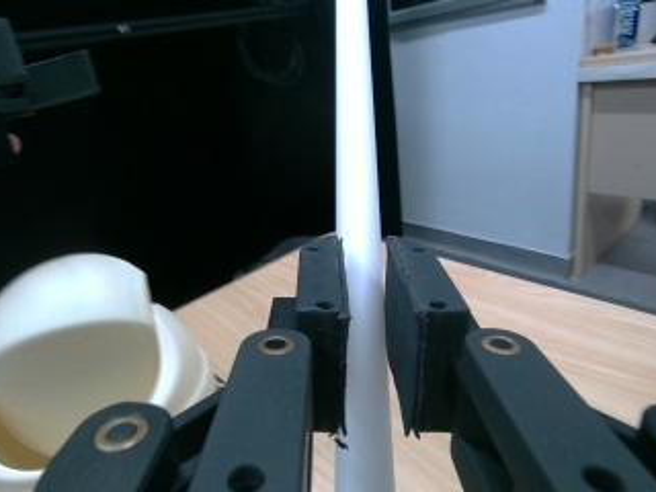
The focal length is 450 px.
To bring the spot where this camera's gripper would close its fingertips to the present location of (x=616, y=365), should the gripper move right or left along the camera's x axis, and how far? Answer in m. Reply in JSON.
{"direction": "right", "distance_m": 0.249}

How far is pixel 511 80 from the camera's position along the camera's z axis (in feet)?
4.756

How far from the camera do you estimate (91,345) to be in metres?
0.238

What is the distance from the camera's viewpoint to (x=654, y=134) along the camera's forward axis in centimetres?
123.8

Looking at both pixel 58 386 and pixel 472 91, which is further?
pixel 472 91

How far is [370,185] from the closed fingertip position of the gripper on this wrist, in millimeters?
24

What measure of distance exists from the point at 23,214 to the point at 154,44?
563 mm

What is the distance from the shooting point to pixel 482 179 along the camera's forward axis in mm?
1671

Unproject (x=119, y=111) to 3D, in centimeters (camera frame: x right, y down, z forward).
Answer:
(-56.3, -36.4, 119.8)

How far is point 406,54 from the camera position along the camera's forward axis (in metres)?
1.698

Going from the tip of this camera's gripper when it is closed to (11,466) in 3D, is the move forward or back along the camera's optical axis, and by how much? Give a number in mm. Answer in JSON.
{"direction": "forward", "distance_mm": 114}

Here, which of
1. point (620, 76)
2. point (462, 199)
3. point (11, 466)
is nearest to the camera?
point (11, 466)

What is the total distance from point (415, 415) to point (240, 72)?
146.4 cm

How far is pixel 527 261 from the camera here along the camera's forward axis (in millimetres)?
1664

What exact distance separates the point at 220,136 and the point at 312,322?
4.707 ft

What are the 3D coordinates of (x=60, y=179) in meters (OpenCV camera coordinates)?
(-0.701, -0.175, 1.157)

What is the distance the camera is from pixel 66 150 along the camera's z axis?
1.146 metres

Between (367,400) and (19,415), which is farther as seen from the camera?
(19,415)

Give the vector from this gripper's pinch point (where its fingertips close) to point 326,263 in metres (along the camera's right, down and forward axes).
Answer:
(-0.008, -0.003, -0.022)

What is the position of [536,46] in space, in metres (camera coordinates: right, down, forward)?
(0.636, -0.611, 1.356)

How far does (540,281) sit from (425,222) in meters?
0.548

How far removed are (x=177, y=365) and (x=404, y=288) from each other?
20.1 cm

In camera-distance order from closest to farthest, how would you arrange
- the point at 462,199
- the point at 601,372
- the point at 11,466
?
the point at 11,466, the point at 601,372, the point at 462,199

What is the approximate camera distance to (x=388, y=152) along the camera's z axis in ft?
5.339

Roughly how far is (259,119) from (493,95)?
2.615ft

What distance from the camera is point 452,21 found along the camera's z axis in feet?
4.983
